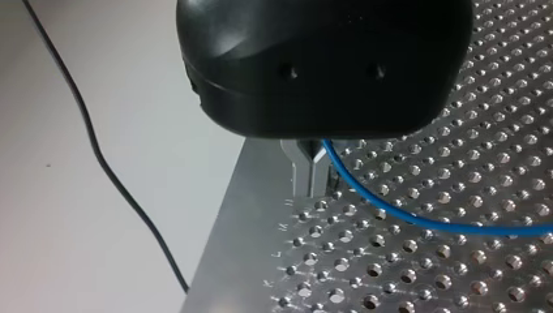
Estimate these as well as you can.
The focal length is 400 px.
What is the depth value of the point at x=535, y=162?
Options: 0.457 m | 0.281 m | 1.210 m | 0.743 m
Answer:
0.281 m
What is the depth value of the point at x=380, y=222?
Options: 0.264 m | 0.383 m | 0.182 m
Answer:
0.264 m
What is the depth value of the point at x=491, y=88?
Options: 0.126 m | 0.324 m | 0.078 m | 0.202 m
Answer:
0.324 m
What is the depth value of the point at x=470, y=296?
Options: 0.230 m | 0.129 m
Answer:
0.230 m
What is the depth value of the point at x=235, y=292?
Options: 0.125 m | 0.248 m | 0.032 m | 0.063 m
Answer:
0.248 m
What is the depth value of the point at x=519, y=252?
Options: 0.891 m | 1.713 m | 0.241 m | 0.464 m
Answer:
0.241 m
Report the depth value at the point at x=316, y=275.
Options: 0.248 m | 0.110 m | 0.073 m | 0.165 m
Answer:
0.248 m
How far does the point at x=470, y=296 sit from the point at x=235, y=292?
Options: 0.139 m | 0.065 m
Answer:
0.139 m
